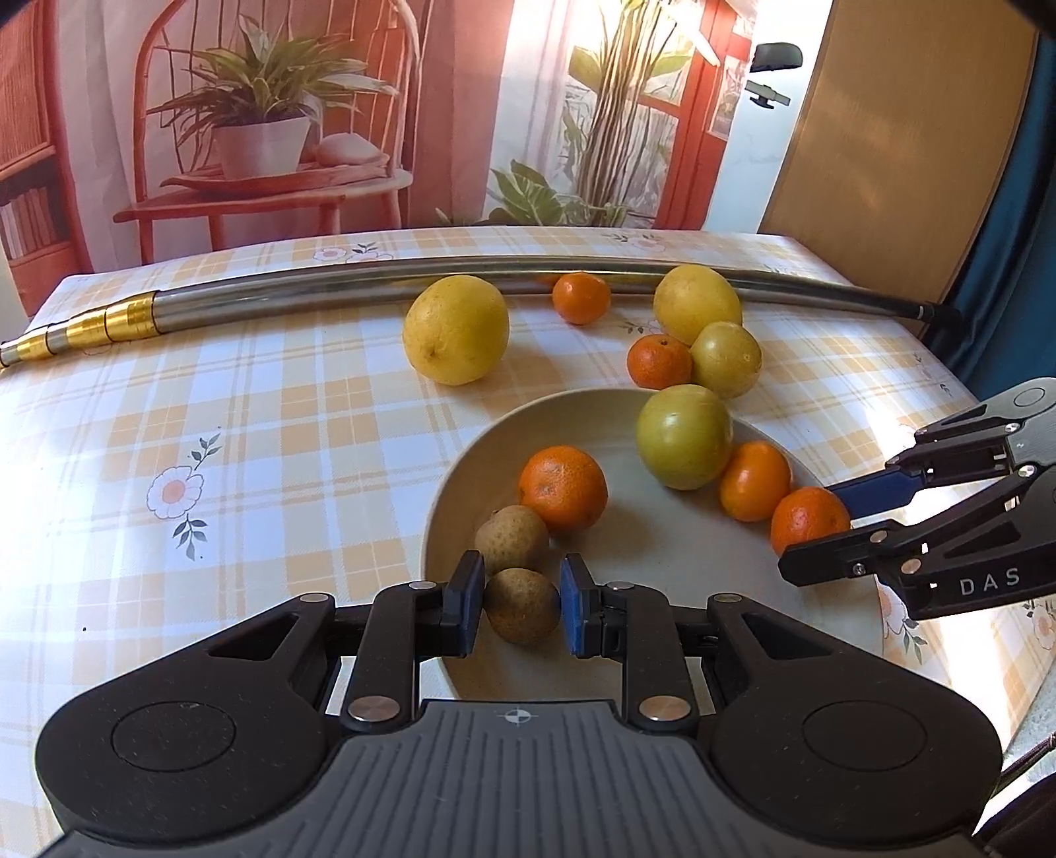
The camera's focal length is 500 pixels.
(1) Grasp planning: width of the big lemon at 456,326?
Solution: 0.05 metres.
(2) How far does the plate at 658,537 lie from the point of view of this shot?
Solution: 0.21 metres.
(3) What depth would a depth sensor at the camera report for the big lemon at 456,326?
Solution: 0.23 metres.
